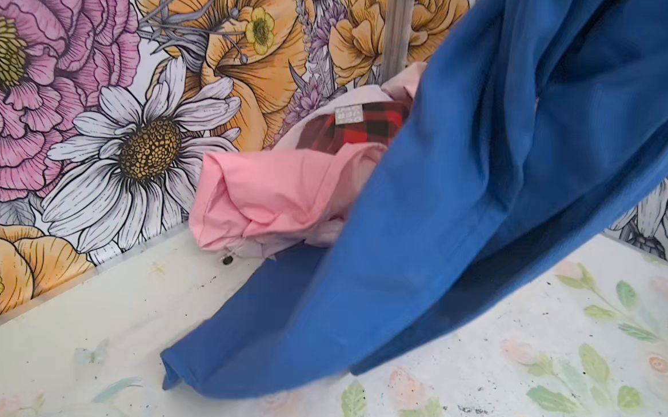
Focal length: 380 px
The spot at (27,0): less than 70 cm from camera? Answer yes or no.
Yes.

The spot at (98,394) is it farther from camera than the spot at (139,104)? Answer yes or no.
No.

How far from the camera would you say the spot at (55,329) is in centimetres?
48.3 cm.

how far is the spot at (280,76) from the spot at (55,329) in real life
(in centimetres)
51.2 cm.

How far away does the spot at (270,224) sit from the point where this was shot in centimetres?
55.0 cm.

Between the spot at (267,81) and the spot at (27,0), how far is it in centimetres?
34.6 cm.

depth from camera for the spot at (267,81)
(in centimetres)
69.4 cm.

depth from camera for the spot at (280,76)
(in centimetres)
71.2 cm.

